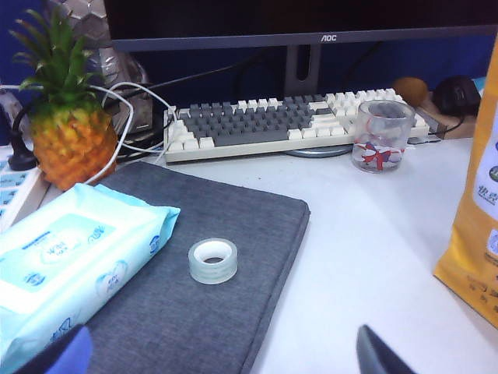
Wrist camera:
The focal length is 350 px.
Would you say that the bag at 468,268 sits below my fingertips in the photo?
No
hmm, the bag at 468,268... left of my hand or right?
Right
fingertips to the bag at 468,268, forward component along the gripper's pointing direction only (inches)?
7.1 in
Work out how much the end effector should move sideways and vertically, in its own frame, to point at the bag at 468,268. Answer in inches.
7.8 in right, 5.4 in down
